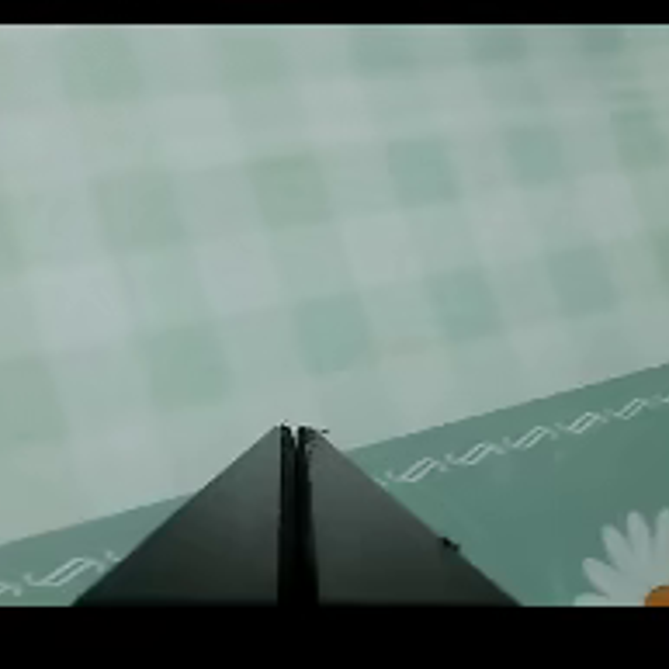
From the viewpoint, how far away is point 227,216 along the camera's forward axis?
40.3 centimetres

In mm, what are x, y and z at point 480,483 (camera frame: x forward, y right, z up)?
(425, 74, -75)

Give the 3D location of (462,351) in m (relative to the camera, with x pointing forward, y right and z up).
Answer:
(0.436, 0.067, -0.009)

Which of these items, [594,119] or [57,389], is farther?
[594,119]

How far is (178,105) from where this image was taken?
0.40m

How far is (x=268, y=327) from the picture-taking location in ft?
1.32

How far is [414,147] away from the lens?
0.45m

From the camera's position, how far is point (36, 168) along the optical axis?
1.226 feet

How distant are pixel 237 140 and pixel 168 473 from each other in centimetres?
16.6

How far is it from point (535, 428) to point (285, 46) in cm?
23.8

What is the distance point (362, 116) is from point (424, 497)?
20.0 centimetres

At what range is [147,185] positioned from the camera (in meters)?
0.39

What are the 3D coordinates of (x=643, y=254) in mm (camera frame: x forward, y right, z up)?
(492, 180, 47)

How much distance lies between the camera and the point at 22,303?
0.36 meters

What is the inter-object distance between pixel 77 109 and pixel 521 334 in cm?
25.3

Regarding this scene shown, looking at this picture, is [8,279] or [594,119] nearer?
[8,279]

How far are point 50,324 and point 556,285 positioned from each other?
26.9 cm

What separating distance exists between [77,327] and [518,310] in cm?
23.0

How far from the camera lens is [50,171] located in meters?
0.38

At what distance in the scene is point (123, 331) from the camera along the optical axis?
37.6 cm
